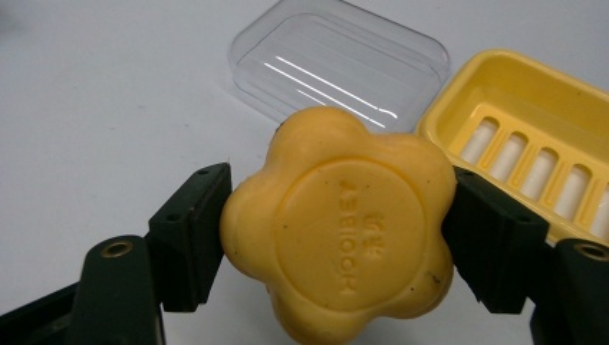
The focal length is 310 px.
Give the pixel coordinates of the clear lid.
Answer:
(338, 61)

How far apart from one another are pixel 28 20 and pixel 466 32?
343 millimetres

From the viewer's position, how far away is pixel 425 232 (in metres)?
0.073

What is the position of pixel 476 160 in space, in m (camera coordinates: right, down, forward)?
(0.098, -0.007, 0.176)

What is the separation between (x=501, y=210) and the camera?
0.225ft

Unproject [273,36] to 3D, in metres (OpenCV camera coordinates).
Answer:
(-0.023, -0.102, 0.235)

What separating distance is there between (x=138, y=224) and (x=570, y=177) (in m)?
0.236

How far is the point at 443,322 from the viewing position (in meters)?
0.143

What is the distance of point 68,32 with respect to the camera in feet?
0.786

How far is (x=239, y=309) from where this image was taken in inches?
5.72

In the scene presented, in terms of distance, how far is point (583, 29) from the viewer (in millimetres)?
238

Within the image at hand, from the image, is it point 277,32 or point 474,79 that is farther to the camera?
point 277,32

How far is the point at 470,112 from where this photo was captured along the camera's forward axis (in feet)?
0.611

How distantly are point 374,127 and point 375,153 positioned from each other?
5.06 inches

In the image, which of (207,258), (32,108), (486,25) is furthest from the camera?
(486,25)

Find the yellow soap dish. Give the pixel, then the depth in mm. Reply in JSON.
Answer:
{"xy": [530, 108], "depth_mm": 181}

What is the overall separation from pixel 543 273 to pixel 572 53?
240 millimetres

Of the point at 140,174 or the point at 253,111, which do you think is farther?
the point at 253,111

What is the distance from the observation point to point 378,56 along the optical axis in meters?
0.224
